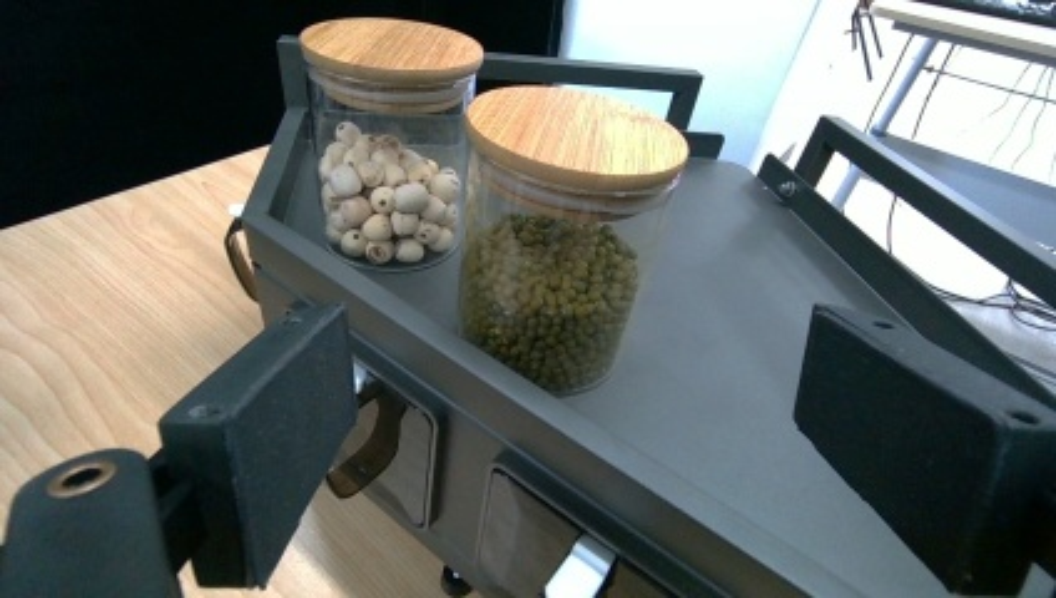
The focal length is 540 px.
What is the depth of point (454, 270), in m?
0.239
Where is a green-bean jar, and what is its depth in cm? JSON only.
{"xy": [576, 158], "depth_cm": 14.1}
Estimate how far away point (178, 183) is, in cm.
48.7
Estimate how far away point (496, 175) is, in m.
0.149
